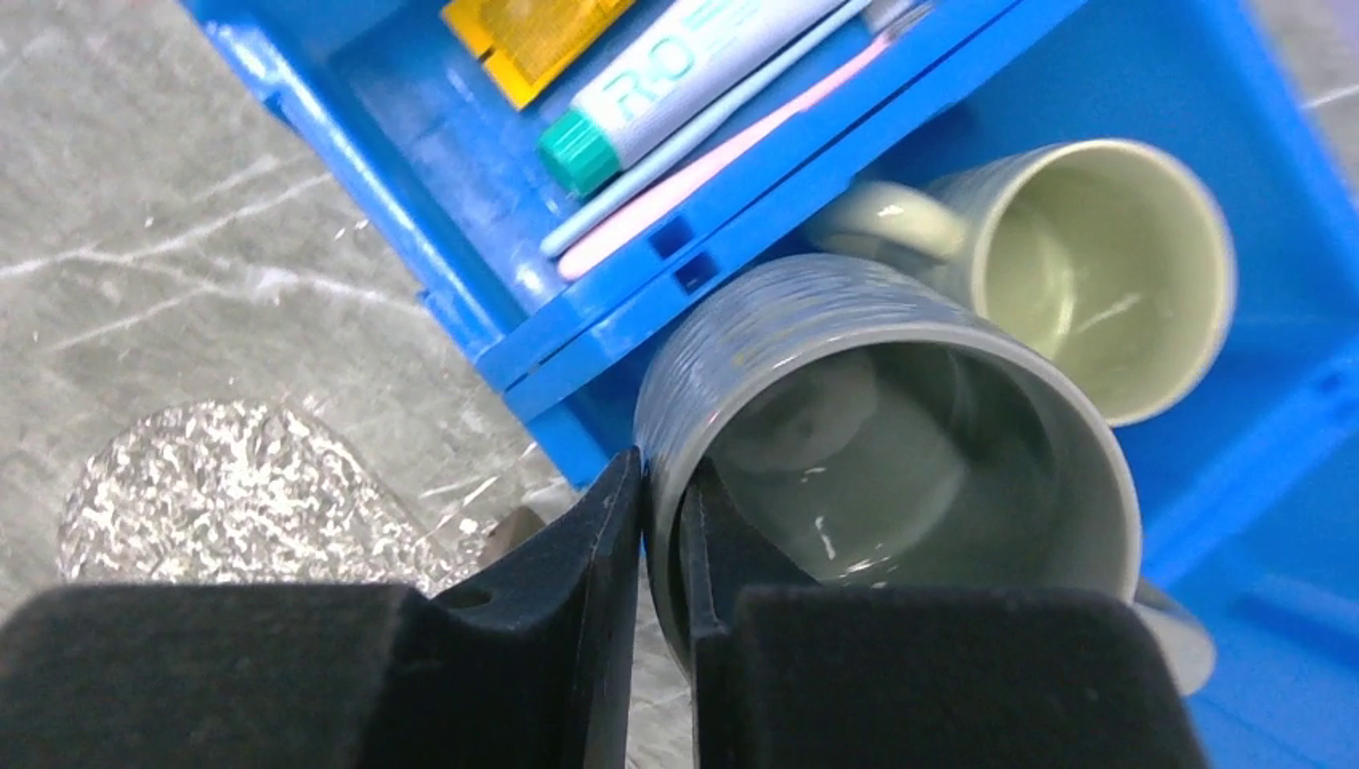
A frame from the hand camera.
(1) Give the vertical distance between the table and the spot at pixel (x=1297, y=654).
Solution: 4.4 cm
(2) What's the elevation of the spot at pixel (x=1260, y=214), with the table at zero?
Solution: 9.5 cm
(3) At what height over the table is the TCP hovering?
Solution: 14.0 cm
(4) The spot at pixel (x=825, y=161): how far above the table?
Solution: 11.2 cm
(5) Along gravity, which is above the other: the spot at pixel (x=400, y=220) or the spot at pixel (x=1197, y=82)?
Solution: the spot at pixel (x=1197, y=82)
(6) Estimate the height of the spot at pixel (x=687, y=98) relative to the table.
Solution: 2.5 cm
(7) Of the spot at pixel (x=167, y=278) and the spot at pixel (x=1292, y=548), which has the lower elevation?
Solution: the spot at pixel (x=167, y=278)
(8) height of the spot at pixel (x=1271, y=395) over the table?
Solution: 10.6 cm
